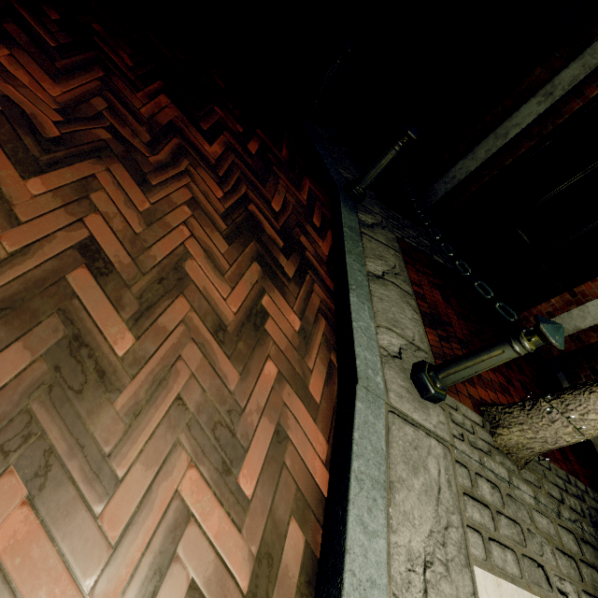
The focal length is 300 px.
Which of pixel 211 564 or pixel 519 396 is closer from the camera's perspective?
pixel 211 564

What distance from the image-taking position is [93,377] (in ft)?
3.84

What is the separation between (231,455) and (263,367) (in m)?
0.48

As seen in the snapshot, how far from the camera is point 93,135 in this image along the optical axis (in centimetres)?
185

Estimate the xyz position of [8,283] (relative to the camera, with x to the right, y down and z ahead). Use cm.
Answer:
(-113, -6, 117)

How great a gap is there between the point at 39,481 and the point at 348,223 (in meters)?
2.79

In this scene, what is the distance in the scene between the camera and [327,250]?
9.22 ft

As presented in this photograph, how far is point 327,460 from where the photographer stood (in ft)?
5.23

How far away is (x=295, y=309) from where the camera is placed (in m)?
2.09

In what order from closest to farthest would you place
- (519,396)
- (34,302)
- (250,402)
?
(34,302), (250,402), (519,396)

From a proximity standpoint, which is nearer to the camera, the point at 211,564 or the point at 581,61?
the point at 211,564

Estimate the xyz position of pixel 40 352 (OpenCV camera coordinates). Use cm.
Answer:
(-96, 20, 111)

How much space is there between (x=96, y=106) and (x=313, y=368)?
2259mm

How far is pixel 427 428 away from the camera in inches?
77.4

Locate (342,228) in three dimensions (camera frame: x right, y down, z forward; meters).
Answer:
(0.42, -0.68, 2.89)

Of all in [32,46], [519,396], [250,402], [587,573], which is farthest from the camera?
[519,396]

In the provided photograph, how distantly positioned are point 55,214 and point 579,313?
239 inches

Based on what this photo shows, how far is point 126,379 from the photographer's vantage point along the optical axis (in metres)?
1.23

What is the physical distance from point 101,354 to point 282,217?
1847 millimetres

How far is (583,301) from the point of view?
4457 millimetres

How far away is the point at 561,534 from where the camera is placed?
227 centimetres

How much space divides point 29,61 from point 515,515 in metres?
4.34
